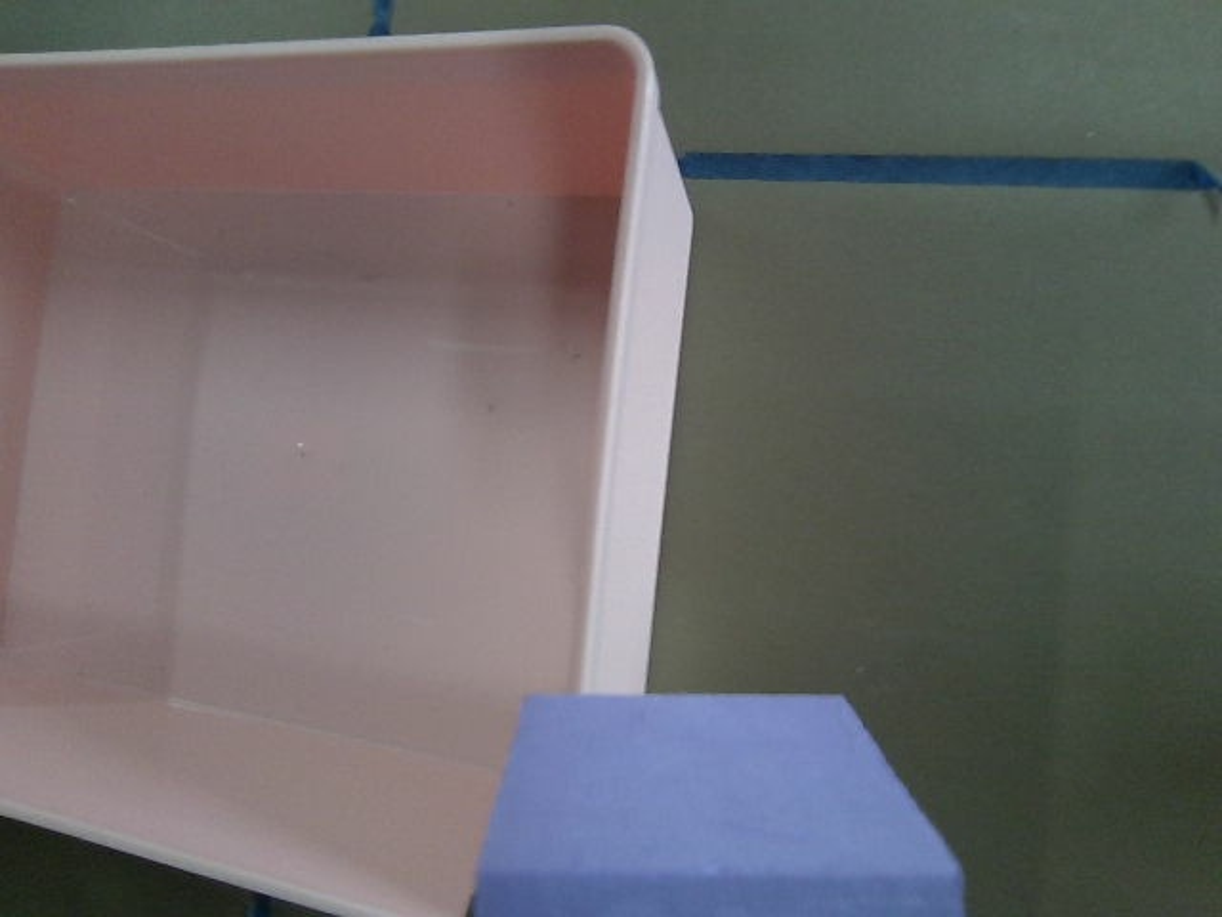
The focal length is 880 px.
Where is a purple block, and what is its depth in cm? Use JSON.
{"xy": [655, 803], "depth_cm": 9.3}
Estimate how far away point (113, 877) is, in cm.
38.1
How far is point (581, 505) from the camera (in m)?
0.33
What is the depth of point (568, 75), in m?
0.25
